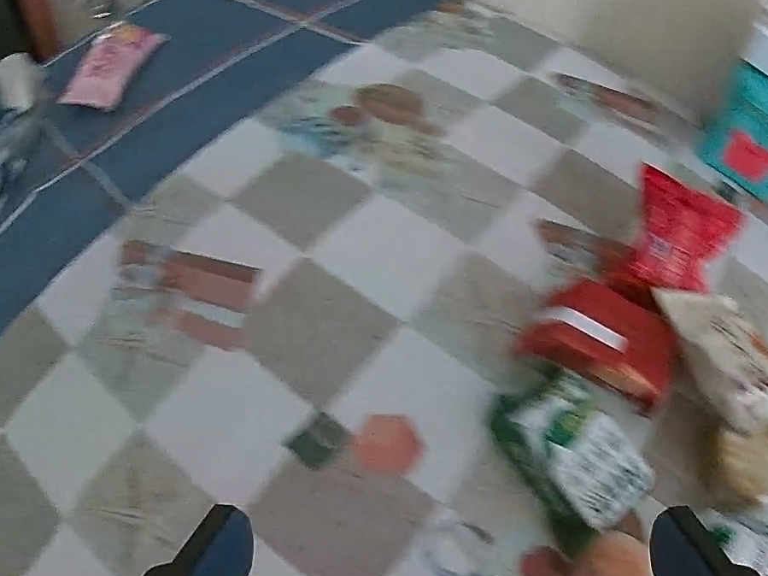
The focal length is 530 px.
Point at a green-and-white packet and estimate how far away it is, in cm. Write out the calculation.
Position in the image: (570, 455)
Edge pixels: (526, 387), (619, 521)
Span in the image = √((619 - 526)² + (521 - 387)²) = 163 px
Real span ≈ 7.2 cm
Depth = focal length · real span / span in the image = 530 · 7.2 / 163 = 23.4 cm
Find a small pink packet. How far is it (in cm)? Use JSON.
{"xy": [109, 60], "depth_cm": 28.8}
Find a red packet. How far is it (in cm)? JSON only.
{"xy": [600, 338], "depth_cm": 23.9}
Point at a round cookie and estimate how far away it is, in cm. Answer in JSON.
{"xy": [744, 459], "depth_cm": 22.9}
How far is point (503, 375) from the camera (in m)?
0.255
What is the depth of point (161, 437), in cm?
21.7
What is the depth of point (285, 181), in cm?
29.0
